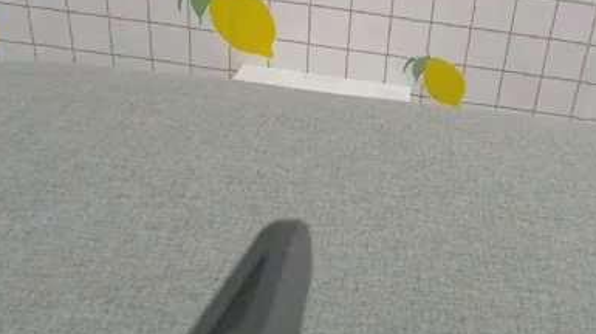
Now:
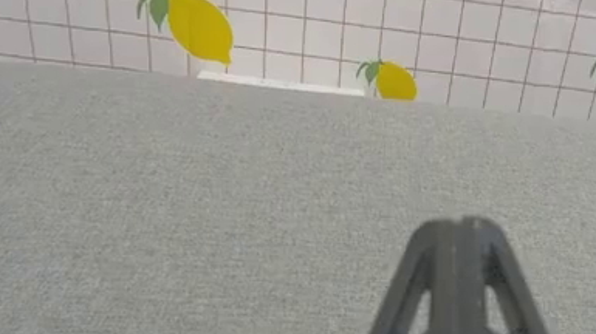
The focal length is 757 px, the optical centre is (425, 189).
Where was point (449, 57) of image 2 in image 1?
[501, 54]
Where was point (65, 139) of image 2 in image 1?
[100, 155]
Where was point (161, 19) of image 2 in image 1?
[202, 10]
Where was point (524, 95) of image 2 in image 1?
[578, 94]
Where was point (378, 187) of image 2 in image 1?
[447, 217]
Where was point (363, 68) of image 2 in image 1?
[410, 64]
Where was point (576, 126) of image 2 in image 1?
out of view
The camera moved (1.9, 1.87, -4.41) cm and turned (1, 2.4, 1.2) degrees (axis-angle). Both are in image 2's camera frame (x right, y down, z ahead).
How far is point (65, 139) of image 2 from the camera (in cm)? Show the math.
Match in image 1: (100, 155)
Lens distortion: small
With the camera's turn undone = (100, 155) rotated by (-1, -2.4, -1.2) degrees = (61, 175)
Shift in y = 175 - 139 = 36 px
Pixels from centre = 175 - 189 = -14 px
Depth = (focal length · move down - pixels from centre · move ahead) / shift = (757 · 1.87 - (-14) · (-4.41)) / 36 = (1415.59 - 61.74) / 36 = 1353.85 / 36 = 37.6 cm
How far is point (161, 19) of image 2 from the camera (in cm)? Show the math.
Match in image 1: (202, 10)
Lens distortion: small
With the camera's turn undone = (202, 10) rotated by (-1, -2.4, -1.2) degrees = (164, 27)
Shift in y = 27 - 19 = 8 px, too small to triangulate
Estimated depth ≈ 96.3 cm
